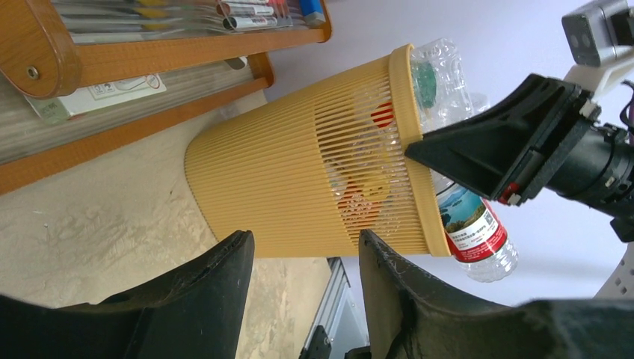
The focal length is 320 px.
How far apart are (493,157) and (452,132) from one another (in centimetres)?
3.8

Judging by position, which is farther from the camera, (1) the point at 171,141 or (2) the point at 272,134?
(1) the point at 171,141

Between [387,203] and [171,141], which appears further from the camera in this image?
[171,141]

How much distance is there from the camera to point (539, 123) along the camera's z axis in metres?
0.232

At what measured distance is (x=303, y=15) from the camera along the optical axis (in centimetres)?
48.5

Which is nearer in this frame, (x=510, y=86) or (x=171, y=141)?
(x=171, y=141)

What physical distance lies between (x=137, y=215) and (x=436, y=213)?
31.6cm

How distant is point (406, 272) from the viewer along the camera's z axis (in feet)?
0.304

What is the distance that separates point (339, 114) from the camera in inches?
13.40

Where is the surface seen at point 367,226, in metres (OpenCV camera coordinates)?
(0.051, 0.048, 0.356)

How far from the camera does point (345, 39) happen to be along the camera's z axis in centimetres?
60.3

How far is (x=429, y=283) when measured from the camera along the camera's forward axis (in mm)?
85

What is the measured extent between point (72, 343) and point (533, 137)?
0.907 ft

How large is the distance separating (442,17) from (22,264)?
63.7cm

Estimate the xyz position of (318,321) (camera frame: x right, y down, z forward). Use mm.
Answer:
(-6, 293, 678)

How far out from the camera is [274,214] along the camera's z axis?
399mm

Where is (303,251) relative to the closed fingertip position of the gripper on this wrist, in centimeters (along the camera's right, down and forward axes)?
(-1.5, 6.4, 26.7)

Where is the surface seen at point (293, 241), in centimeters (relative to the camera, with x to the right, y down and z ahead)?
(-3.5, 7.5, 40.8)

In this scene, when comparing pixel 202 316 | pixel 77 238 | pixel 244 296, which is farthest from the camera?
pixel 77 238

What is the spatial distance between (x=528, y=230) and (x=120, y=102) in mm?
785

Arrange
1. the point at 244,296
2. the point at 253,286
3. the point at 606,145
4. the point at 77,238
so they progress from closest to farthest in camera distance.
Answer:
the point at 244,296, the point at 606,145, the point at 77,238, the point at 253,286

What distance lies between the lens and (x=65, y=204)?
0.287 metres

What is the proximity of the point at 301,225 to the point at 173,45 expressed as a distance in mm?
236

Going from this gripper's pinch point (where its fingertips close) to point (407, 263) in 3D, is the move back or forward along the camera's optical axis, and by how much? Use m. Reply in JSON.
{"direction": "back", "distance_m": 0.047}

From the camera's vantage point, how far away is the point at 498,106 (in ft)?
0.874

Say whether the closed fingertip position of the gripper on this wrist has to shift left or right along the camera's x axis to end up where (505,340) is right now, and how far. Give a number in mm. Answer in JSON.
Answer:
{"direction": "right", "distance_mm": 30}

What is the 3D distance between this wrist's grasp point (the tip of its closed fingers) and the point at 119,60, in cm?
14.7
